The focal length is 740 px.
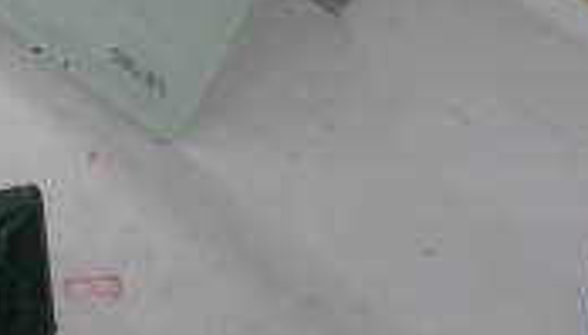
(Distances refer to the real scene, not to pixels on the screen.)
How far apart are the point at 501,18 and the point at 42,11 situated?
232 mm

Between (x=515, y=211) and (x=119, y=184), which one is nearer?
(x=119, y=184)

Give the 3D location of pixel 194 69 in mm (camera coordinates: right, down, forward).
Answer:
(-28, -27, 205)

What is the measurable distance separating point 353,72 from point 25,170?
136mm

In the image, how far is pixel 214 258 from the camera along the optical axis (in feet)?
0.63

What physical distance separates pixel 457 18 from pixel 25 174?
0.748 ft

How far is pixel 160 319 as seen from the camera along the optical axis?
0.17 m

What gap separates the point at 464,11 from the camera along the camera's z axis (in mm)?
360

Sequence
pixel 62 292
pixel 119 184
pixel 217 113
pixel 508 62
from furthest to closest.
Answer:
pixel 508 62 > pixel 217 113 > pixel 119 184 > pixel 62 292

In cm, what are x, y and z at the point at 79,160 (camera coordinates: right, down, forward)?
(-6.0, -0.2, 20.2)

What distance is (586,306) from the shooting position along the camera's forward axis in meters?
0.23

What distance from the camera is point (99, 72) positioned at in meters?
0.22

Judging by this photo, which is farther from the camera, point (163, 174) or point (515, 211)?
point (515, 211)

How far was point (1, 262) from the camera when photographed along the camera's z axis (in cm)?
8.0

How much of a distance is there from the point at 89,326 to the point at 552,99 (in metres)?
0.23

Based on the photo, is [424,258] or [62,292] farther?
[424,258]

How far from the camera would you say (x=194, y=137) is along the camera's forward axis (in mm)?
225

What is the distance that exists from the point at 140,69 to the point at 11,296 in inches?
5.41

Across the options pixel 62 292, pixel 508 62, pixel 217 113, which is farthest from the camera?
pixel 508 62

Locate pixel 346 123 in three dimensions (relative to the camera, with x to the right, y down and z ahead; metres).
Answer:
(0.018, -0.015, 0.258)

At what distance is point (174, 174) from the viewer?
0.21 m

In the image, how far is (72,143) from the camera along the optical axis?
20.6 centimetres

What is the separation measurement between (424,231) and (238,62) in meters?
0.09
